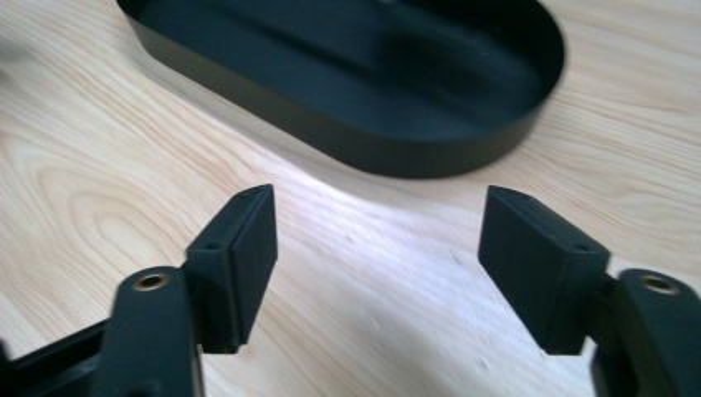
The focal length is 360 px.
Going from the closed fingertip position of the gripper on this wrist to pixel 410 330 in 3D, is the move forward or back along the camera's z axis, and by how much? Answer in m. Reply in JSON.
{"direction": "forward", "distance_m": 0.027}

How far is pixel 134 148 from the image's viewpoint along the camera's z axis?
196 mm

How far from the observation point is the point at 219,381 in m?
0.131

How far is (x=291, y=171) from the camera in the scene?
183mm

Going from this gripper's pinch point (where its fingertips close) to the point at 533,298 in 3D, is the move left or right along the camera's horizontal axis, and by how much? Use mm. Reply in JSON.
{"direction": "right", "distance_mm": 32}

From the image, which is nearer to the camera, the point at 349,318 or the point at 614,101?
the point at 349,318

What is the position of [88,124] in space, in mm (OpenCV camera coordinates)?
(-152, -43, 207)

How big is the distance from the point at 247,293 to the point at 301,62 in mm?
185

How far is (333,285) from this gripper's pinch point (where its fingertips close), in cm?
5.0

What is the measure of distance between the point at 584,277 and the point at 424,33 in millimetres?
211

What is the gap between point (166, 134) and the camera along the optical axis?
0.657 feet

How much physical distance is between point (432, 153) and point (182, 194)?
0.401ft

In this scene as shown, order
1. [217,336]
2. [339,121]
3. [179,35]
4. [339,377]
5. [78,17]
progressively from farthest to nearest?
[78,17], [179,35], [339,121], [339,377], [217,336]

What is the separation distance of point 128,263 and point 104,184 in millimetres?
52

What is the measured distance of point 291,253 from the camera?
0.518ft

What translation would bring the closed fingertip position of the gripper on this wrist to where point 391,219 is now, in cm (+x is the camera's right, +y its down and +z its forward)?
(1.0, 0.3, 5.4)

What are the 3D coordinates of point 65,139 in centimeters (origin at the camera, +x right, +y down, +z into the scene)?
(-16.0, -3.3, 20.1)

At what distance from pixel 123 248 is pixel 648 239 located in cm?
23.4

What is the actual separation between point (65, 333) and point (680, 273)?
251 millimetres

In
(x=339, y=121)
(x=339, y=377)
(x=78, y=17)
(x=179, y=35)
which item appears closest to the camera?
(x=339, y=377)

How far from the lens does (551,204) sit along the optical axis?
0.551 feet

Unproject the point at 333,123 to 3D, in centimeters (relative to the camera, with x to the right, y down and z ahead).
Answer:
(-0.8, -3.4, 16.5)

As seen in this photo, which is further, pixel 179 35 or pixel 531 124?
pixel 179 35

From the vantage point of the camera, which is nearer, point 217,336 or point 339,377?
point 217,336

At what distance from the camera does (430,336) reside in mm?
137

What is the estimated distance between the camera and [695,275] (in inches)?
5.79

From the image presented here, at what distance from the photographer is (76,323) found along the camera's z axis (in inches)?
5.68
